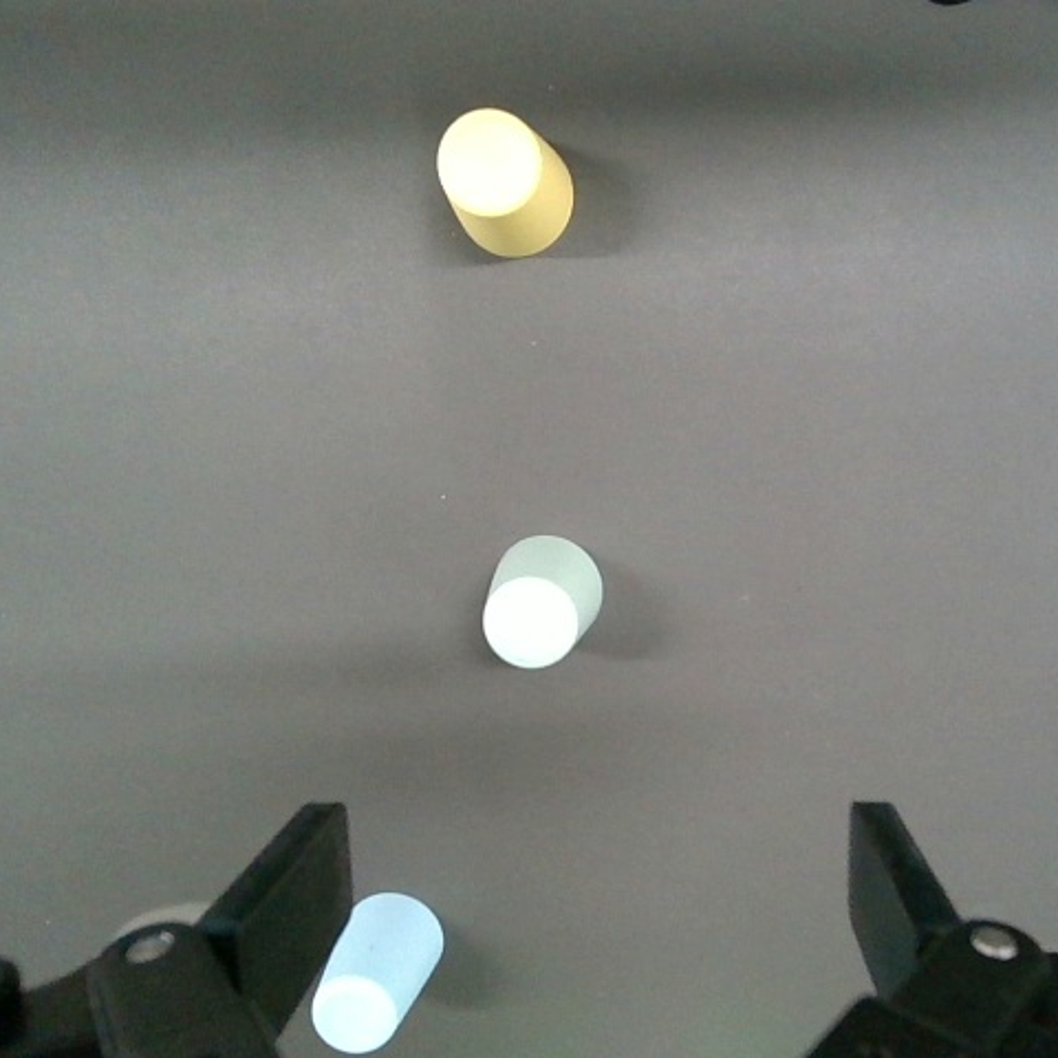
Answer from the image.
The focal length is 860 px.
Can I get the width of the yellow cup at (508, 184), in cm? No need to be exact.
6

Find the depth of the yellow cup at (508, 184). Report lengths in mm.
462

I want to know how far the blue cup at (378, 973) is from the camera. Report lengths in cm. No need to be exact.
56

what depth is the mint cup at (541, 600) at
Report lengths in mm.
502

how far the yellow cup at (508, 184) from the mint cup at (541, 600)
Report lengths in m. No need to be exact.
0.23

